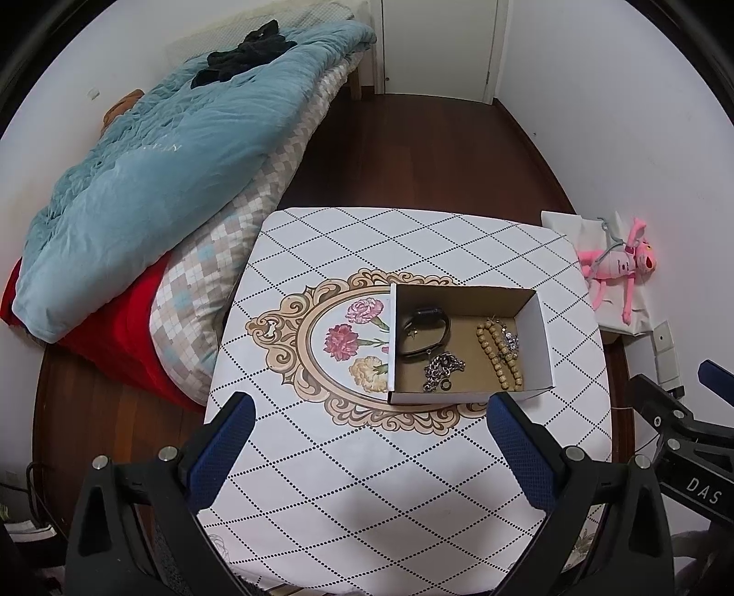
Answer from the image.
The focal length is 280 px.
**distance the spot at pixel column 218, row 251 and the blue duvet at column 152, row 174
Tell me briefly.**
Around 0.183 m.

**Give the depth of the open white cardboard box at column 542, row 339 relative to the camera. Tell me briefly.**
I'd say 0.275 m.

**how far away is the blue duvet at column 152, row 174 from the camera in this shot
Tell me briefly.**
About 0.307 m.

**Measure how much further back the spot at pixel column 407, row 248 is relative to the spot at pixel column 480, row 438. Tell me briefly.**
The spot at pixel column 407, row 248 is farther by 0.126 m.

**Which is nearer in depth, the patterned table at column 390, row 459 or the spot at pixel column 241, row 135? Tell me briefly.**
The patterned table at column 390, row 459 is in front.

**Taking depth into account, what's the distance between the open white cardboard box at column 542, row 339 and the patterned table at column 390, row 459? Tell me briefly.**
Approximately 0.217 m.

